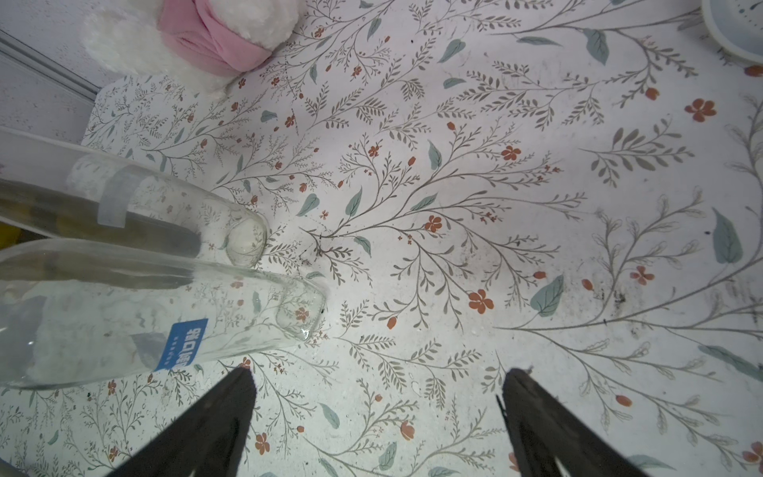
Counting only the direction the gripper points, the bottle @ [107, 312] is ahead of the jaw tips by 1.6 inches.
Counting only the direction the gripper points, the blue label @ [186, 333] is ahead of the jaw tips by 2.3 inches.
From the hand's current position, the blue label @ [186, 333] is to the left.
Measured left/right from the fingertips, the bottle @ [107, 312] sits 5.4 inches to the left.
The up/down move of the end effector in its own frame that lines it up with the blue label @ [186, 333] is 1.4 inches down.
